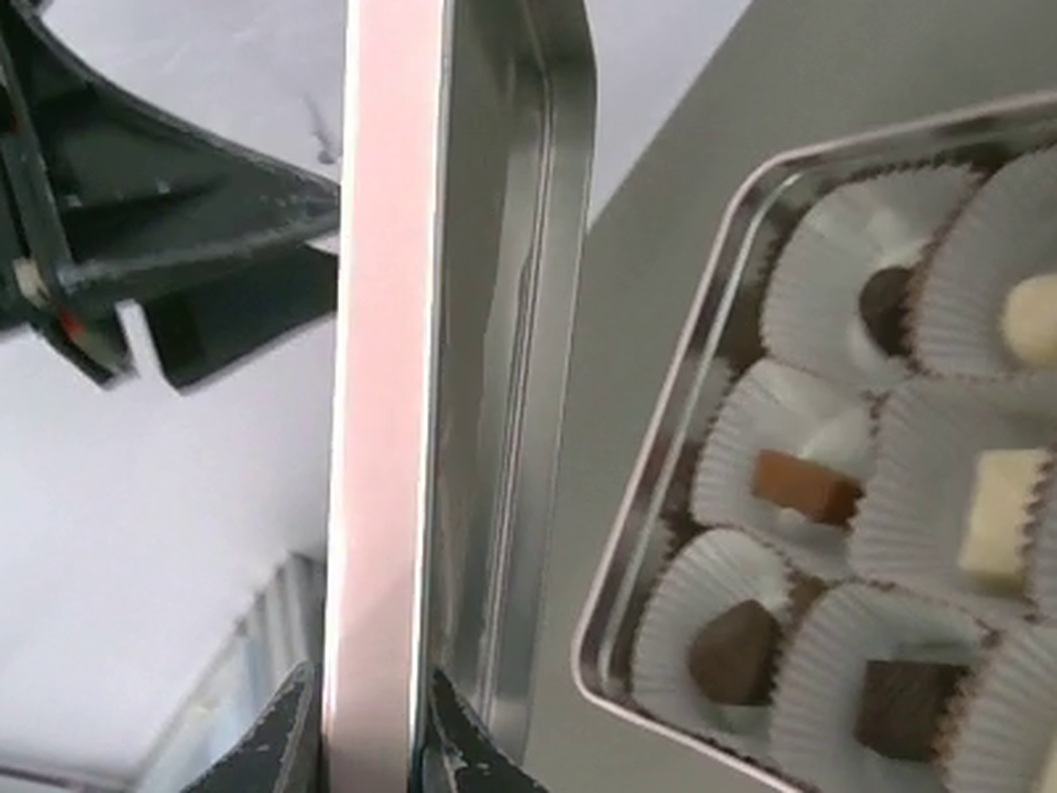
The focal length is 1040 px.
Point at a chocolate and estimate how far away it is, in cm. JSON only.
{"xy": [905, 699], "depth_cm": 27.2}
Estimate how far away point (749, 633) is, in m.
0.318
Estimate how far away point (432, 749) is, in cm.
10.9
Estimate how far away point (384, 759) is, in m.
0.108
